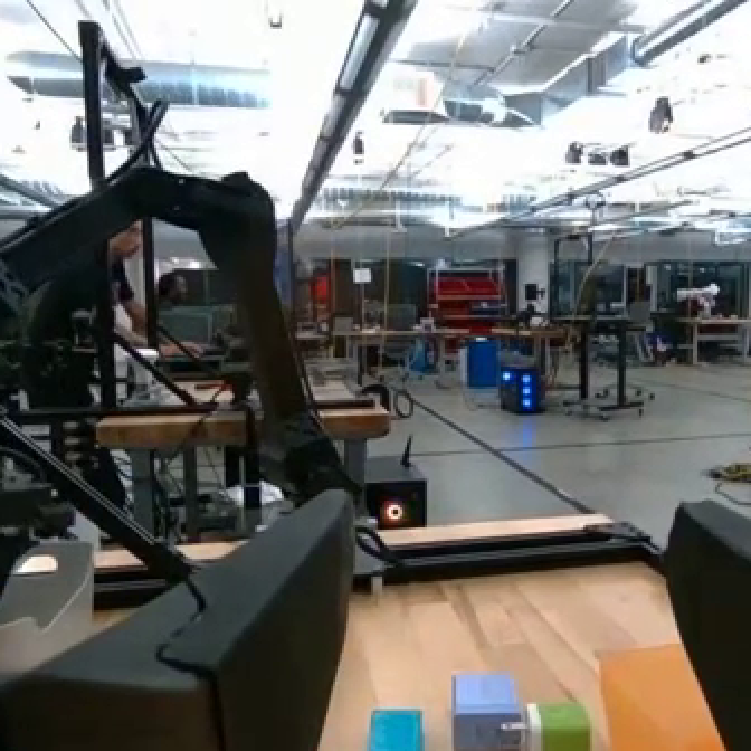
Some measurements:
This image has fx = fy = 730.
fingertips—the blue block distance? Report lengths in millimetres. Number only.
414

